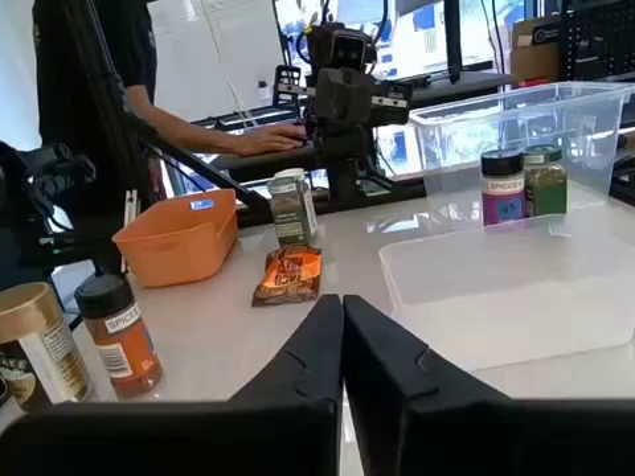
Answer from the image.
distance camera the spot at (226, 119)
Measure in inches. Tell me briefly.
It's about 122.5 inches away.
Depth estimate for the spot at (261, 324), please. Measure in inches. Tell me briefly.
I'd say 18.0 inches.
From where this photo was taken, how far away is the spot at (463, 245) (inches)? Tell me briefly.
Looks like 17.0 inches.
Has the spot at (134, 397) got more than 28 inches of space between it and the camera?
no
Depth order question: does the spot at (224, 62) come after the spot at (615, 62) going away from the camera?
yes
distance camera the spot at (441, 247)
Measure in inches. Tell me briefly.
Around 16.9 inches.
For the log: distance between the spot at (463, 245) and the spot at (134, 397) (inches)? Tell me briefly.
That's roughly 13.5 inches.
